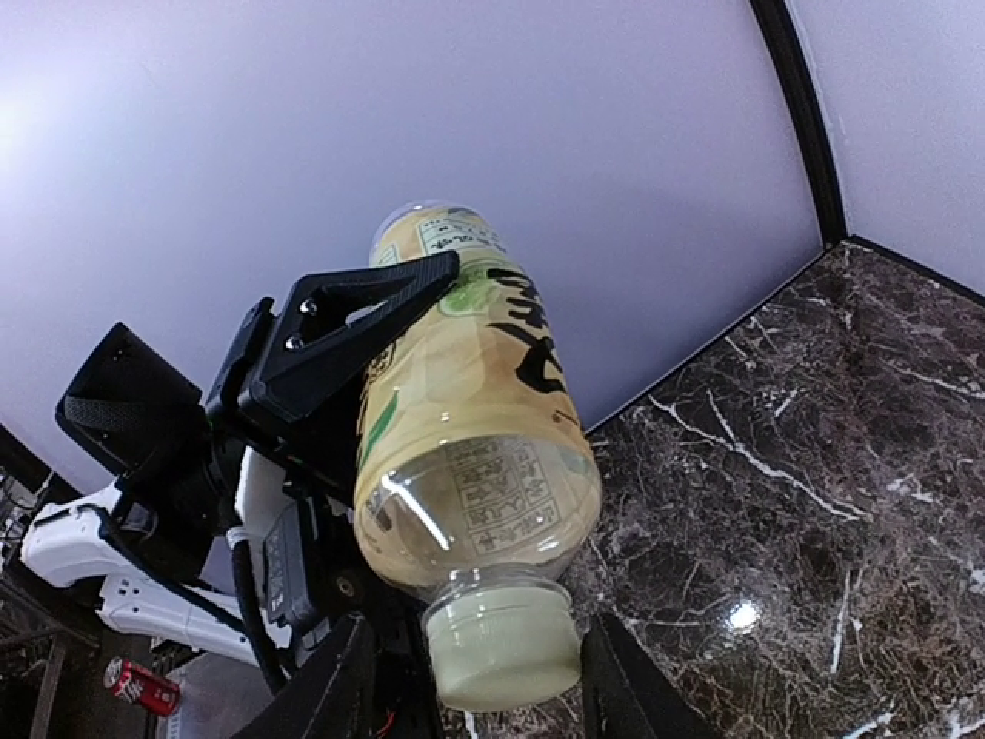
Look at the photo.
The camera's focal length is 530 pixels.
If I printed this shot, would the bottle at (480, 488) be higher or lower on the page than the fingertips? higher
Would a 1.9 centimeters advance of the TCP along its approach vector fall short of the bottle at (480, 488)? yes
